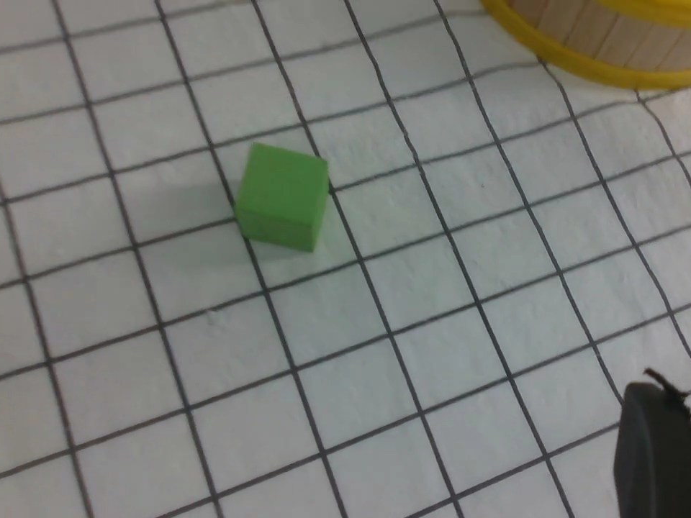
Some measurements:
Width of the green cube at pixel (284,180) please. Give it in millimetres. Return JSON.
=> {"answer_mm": 37}
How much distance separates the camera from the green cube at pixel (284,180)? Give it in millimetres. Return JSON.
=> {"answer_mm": 288}
